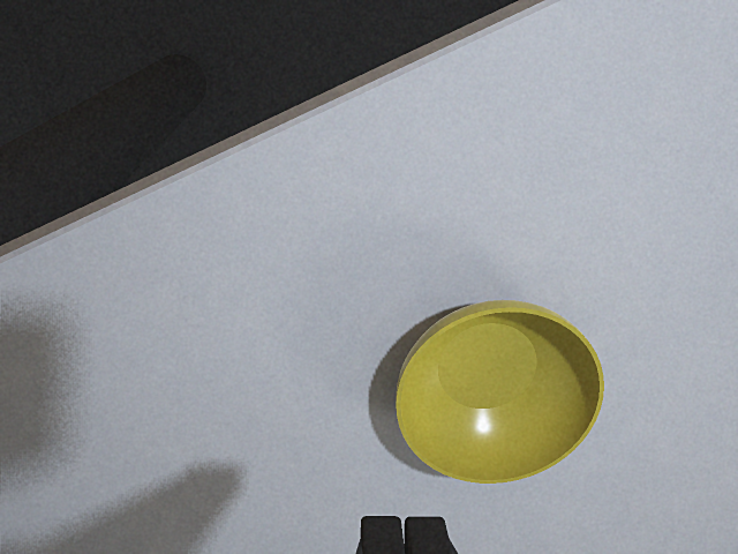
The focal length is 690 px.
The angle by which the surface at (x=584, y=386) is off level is 65 deg.
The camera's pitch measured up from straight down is 24 deg.
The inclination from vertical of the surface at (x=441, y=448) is 26 deg.
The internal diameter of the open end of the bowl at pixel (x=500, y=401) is 7.8 centimetres.
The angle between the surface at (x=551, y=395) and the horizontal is 38 deg.
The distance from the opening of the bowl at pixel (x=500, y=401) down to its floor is 2.5 centimetres.
